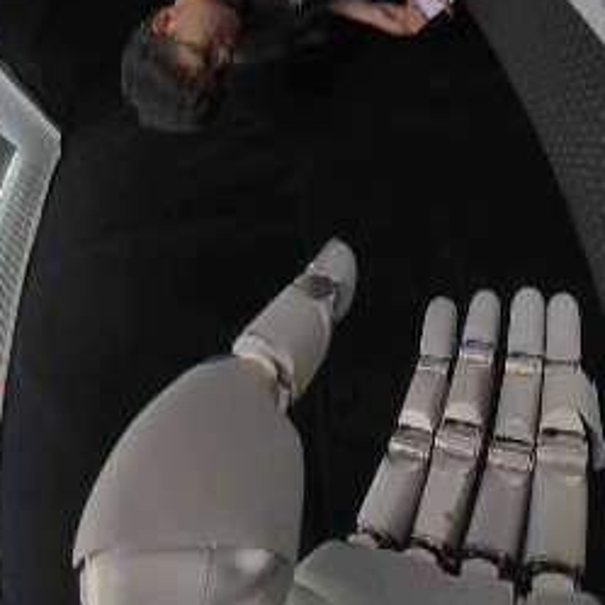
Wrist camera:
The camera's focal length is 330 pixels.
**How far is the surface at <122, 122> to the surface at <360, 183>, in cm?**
About 124.8 cm

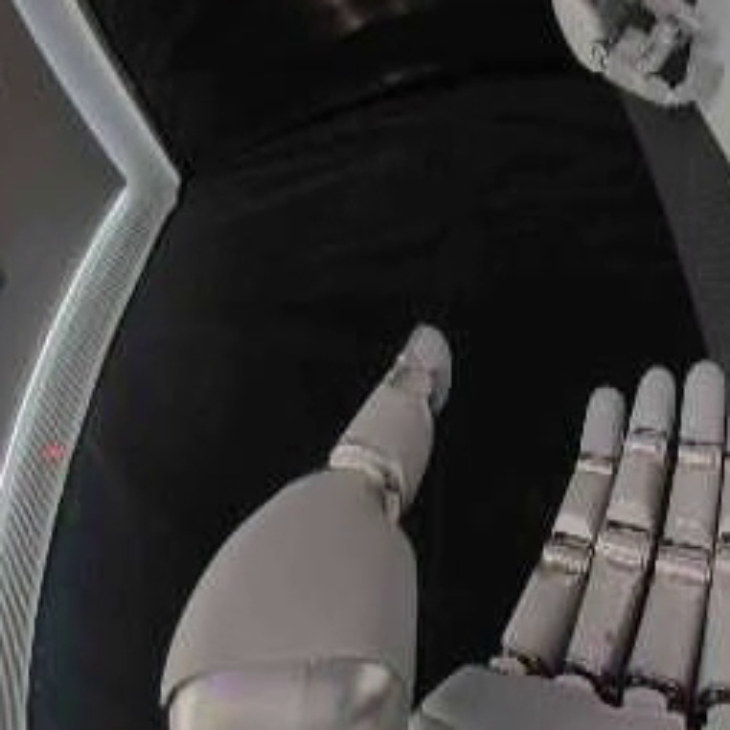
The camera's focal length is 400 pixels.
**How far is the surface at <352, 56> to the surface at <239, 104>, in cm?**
About 53.2 cm

